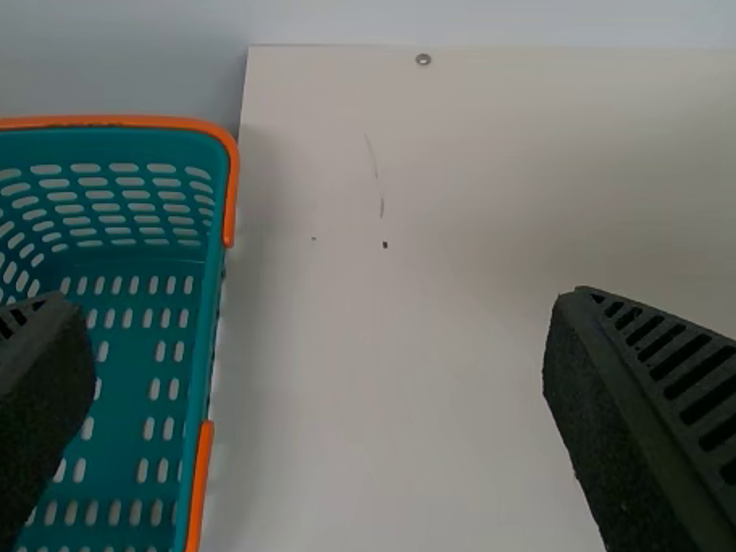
1. What's the range from the camera to the point at 217,104?
A: 677 mm B: 1033 mm
A: 677 mm
2. Using depth, how far is the point at 84,94 from the point at 423,336?
A: 466 mm B: 971 mm C: 2020 mm D: 224 mm
A: 466 mm
3. What's the camera's distance to the point at 644,178?
A: 538 mm B: 1858 mm C: 814 mm D: 1230 mm
A: 538 mm
4. How much distance lies between the point at 644,178 and the point at 217,104, point to point?
A: 211 mm B: 438 mm
B: 438 mm
5. What's the distance from my viewpoint to the point at 423,336?
A: 126 mm B: 471 mm C: 244 mm
B: 471 mm
